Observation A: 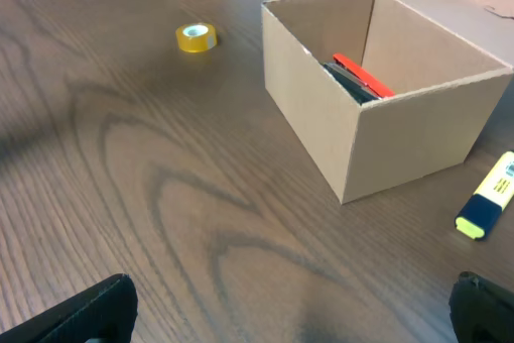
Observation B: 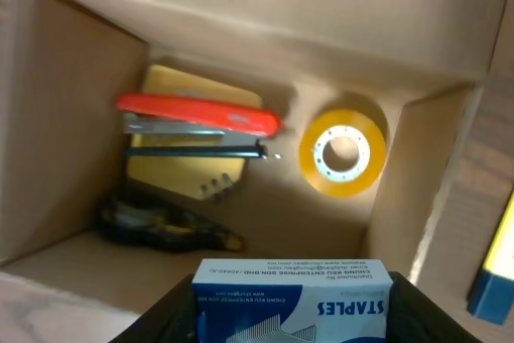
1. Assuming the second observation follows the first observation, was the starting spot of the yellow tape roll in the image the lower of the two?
No.
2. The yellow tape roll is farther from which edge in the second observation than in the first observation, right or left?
Left.
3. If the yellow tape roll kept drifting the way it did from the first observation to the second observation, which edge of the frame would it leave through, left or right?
Right.
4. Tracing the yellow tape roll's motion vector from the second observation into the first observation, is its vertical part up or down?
Up.
